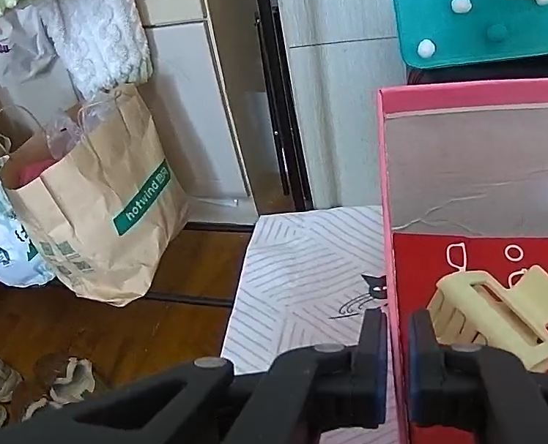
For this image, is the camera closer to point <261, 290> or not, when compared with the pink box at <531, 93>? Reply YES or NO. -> NO
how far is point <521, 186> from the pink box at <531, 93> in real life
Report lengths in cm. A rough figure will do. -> approx. 5 centimetres
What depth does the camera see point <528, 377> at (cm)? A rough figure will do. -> approx. 9 centimetres
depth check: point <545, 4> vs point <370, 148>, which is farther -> point <370, 148>
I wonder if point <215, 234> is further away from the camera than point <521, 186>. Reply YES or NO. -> YES
